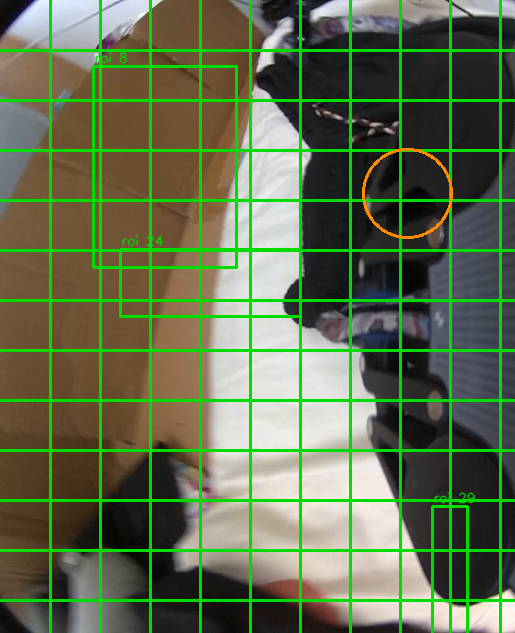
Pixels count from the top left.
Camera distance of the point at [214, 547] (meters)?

0.136 m

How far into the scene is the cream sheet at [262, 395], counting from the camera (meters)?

0.187 m

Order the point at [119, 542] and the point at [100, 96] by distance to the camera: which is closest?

The point at [119, 542]

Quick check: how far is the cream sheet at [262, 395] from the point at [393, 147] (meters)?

0.160 m

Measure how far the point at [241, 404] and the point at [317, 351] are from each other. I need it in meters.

0.067 m

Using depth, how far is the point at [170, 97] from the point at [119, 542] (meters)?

0.523 m

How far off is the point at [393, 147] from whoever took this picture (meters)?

0.072 m

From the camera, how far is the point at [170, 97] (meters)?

0.290 m

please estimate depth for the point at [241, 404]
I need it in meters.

0.195 m

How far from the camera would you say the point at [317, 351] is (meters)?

0.173 m

